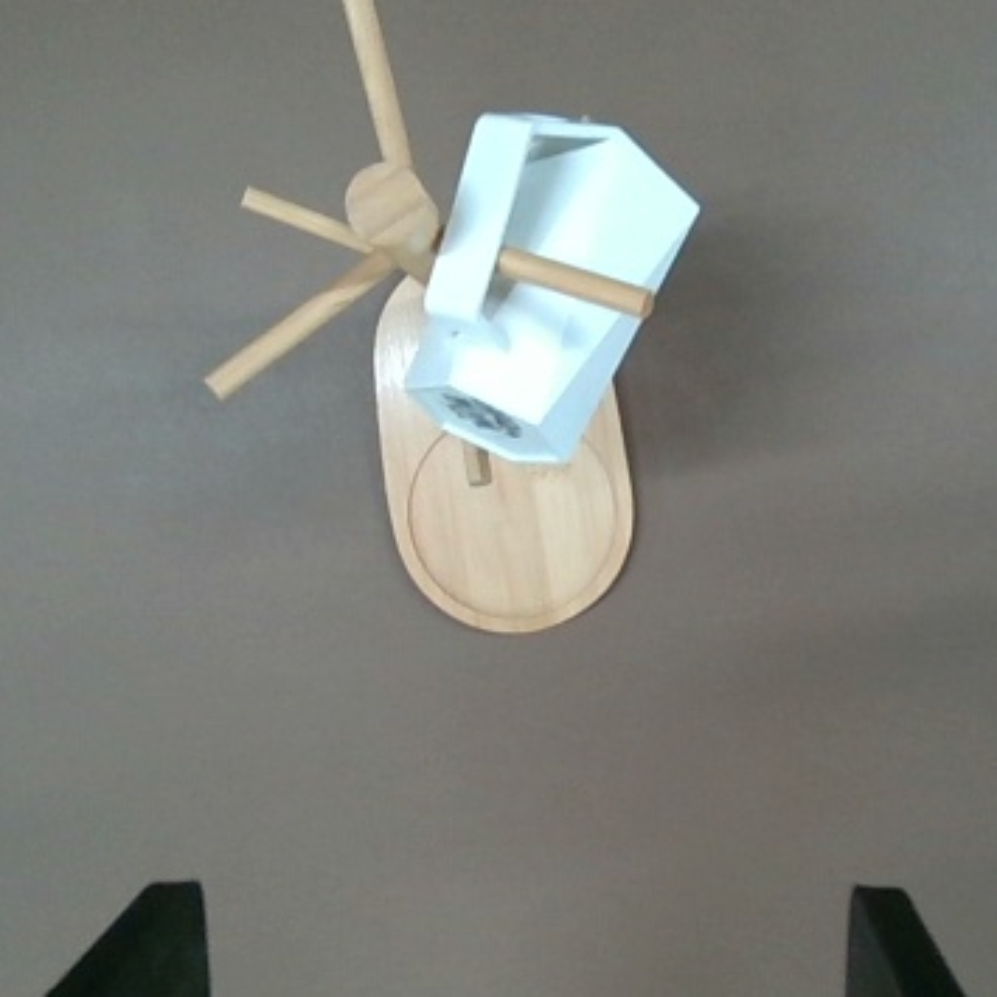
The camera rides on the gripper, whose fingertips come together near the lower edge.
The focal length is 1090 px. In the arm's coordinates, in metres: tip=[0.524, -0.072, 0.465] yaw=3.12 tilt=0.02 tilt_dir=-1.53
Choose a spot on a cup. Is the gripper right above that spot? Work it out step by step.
Cup: pixel (537, 355)
Where the gripper would land: (580, 592)
Error right in the image ≈ -0.007 m
Error up in the image ≈ 0.111 m
Image right, in the arm's axes = (cos(yaw), sin(yaw)) = (cos(3.12), sin(3.12)) = (-1.000, 0.022)
Image up, in the arm's axes = (-sin(yaw), cos(yaw)) = (-0.022, -1.000)
Move = error right × image right + error up × image up = -0.007 × (-1.000, 0.022) + 0.111 × (-0.022, -1.000) = (0.005, -0.111) m
New position = tip + move = (0.524, -0.072) + (0.005, -0.111) = (0.529, -0.183) m
Distance to move = √(0.005² + (-0.111)²) = 0.111 m
Lined up (within 0.02 m)? 0.111 ≥ 0.02, so no
